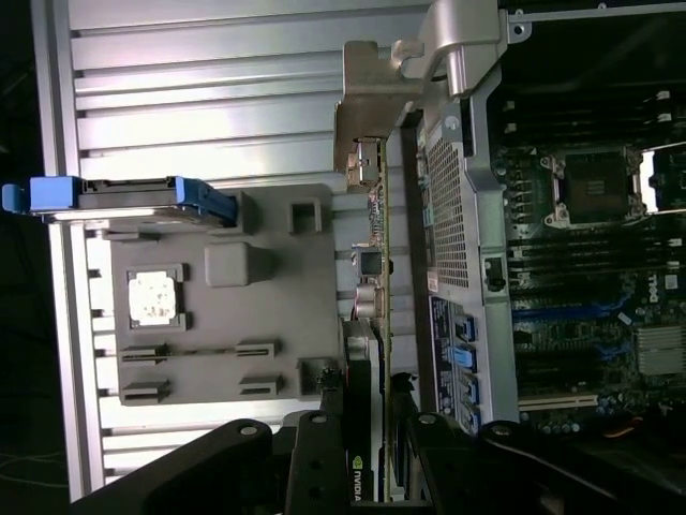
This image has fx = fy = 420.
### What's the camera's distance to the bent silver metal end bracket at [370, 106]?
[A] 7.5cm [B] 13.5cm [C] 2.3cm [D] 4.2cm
[B] 13.5cm

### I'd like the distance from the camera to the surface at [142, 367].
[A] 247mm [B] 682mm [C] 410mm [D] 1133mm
[C] 410mm

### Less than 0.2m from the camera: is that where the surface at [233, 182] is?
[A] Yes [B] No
[B] No

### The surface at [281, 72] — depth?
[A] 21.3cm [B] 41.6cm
[B] 41.6cm

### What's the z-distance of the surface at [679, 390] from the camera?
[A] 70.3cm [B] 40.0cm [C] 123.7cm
[B] 40.0cm

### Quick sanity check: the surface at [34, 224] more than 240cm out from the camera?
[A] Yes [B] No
[B] No

